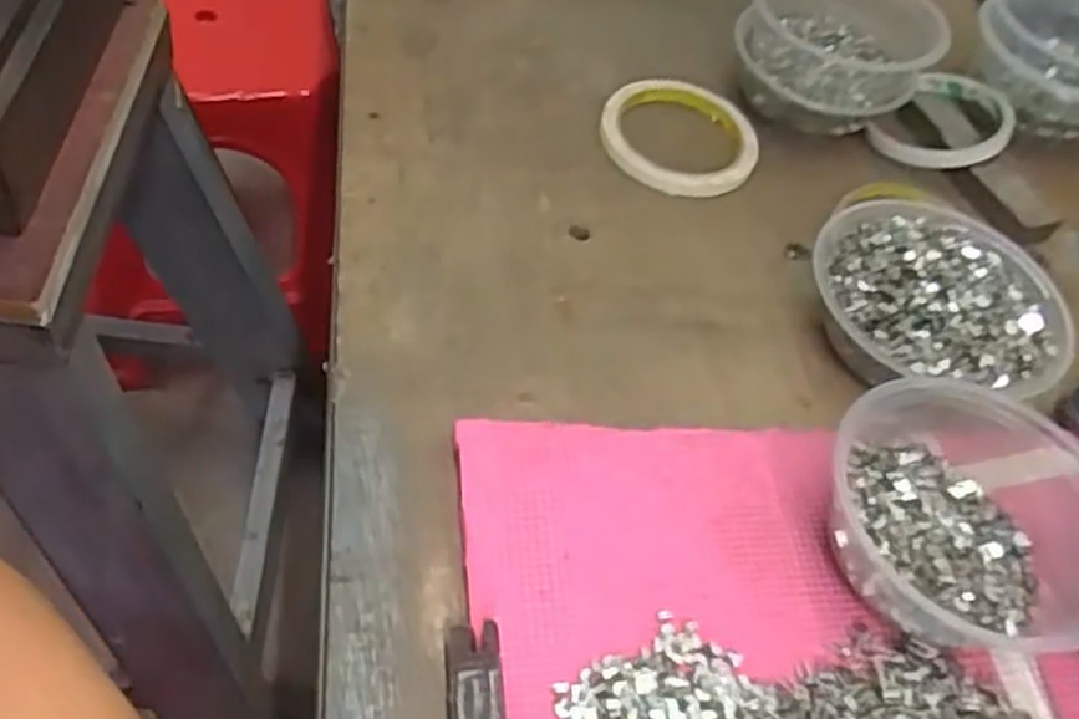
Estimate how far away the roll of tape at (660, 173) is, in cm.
60.9
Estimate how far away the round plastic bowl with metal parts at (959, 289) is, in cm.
48.9
